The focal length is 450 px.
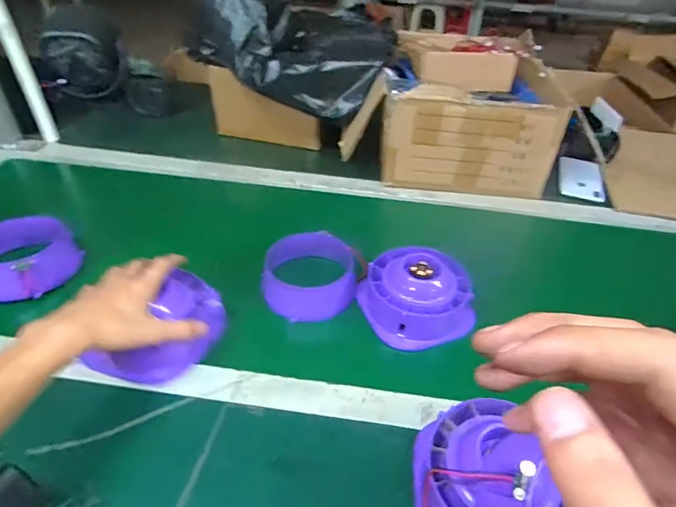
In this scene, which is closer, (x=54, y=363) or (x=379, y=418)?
(x=54, y=363)

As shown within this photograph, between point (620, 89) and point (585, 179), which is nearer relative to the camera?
point (585, 179)

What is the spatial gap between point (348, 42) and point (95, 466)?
0.720m

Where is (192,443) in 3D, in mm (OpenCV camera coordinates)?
(-137, 181, 435)

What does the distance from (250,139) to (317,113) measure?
0.229 m

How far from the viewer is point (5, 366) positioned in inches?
13.90

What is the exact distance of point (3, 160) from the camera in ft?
2.904

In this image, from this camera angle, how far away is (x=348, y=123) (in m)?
0.820

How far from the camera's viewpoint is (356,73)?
2.535 ft

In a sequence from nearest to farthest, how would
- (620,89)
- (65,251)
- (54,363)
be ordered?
1. (54,363)
2. (65,251)
3. (620,89)

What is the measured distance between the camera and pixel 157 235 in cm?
106.3

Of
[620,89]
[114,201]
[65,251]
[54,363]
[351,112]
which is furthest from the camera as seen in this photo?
[620,89]

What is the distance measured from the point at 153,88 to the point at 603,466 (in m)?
1.128

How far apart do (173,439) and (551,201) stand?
2.315ft

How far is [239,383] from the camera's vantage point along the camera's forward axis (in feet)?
1.587

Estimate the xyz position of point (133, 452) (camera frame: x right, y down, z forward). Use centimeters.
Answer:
(-19.0, 18.6, 43.0)

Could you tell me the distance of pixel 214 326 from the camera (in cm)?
53.0

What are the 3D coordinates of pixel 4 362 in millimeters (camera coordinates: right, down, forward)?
(-253, 83, 356)

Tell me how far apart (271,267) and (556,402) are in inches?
18.72

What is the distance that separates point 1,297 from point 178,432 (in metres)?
0.302

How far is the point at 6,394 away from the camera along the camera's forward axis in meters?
0.344

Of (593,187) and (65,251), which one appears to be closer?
(65,251)

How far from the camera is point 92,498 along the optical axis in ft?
1.297
